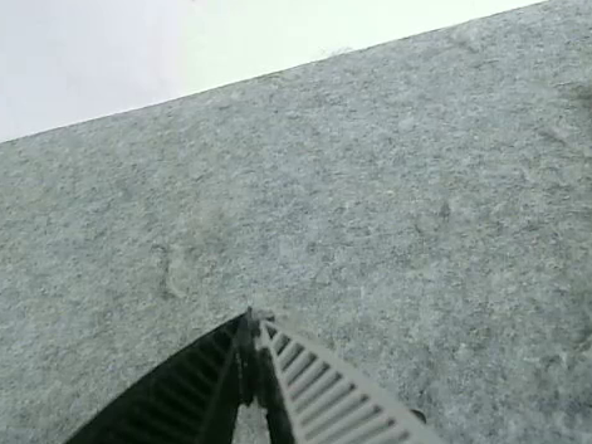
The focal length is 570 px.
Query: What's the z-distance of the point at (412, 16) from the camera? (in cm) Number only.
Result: 42.6
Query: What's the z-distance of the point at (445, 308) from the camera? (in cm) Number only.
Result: 23.8
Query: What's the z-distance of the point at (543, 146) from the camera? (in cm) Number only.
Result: 30.2
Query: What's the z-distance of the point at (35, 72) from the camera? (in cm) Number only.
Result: 43.2
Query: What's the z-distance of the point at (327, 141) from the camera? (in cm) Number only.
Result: 35.4
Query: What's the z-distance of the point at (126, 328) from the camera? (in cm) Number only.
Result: 27.3
